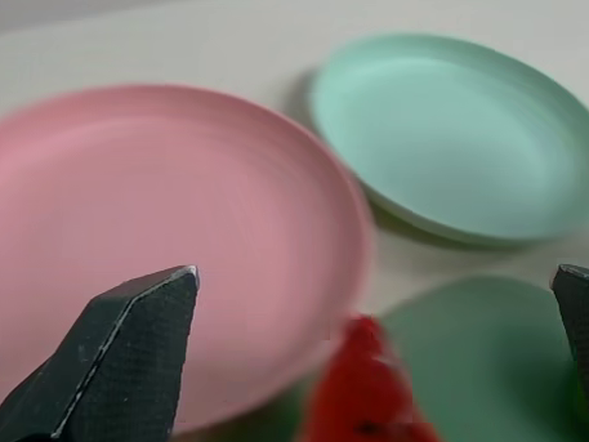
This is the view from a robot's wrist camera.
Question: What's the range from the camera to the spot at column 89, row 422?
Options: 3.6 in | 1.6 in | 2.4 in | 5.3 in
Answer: 2.4 in

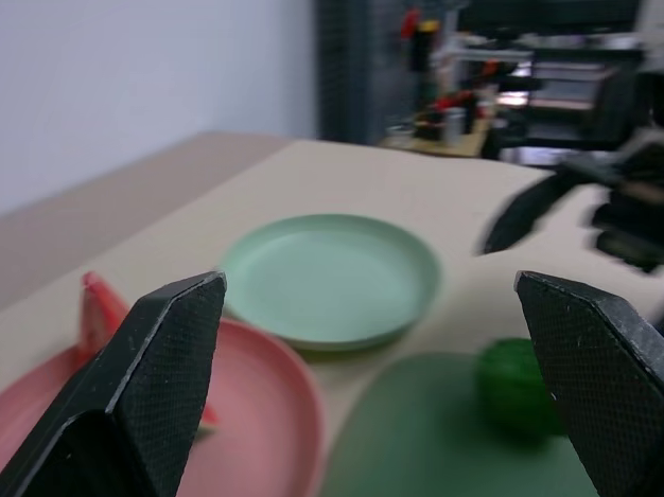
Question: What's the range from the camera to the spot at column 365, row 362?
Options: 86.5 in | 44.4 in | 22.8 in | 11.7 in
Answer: 11.7 in

